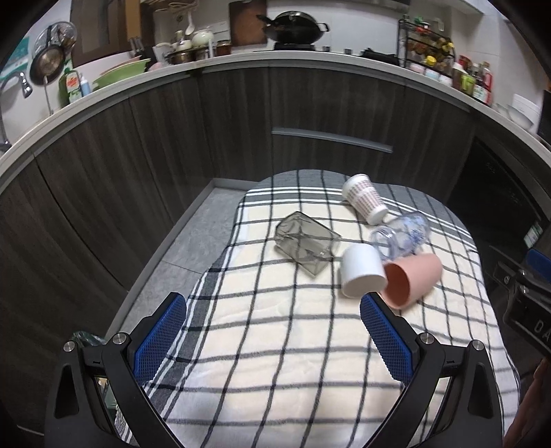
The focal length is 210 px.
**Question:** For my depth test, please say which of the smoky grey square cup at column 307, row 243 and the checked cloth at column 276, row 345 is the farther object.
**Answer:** the smoky grey square cup

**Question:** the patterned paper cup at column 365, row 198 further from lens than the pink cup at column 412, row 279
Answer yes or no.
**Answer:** yes

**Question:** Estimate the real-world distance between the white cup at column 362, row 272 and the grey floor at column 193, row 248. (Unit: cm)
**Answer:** ~91.3 centimetres

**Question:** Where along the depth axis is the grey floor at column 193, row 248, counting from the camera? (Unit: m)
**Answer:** ~1.013 metres

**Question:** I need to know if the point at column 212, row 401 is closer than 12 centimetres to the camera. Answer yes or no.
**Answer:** no

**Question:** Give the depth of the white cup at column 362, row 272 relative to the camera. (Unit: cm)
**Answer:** ~26.5 centimetres

